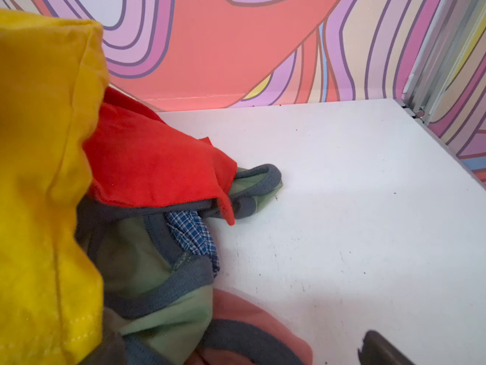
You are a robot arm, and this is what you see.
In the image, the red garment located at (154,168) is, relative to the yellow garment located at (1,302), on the right.
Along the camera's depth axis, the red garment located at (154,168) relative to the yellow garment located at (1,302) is farther.
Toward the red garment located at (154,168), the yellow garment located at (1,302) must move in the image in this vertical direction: up.
